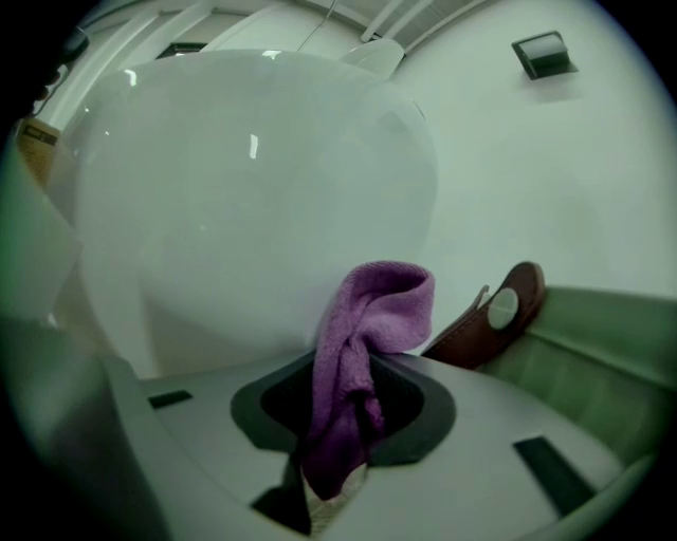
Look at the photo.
the point at x=397, y=312 z-depth - 9.6 cm
estimated depth of the purple cloth at x=365, y=350 - 8.3 cm
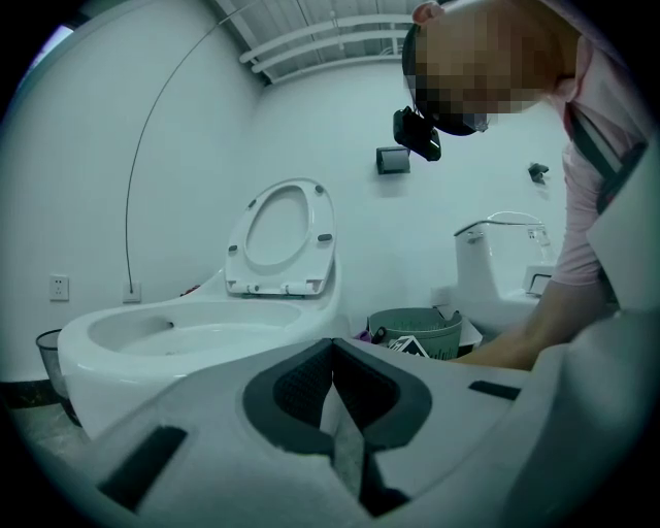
the point at x=341, y=230 z-depth - 79.4 cm
estimated depth of the point at x=275, y=196 - 54.2 cm
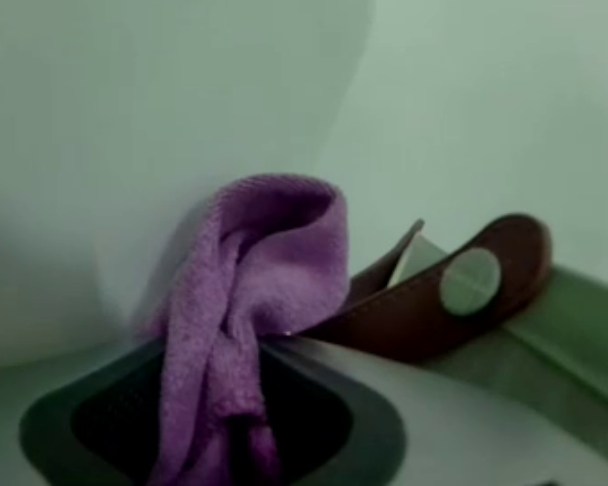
the purple cloth at x=241, y=318 z-depth - 9.1 cm
estimated depth of the point at x=311, y=241 - 10.5 cm
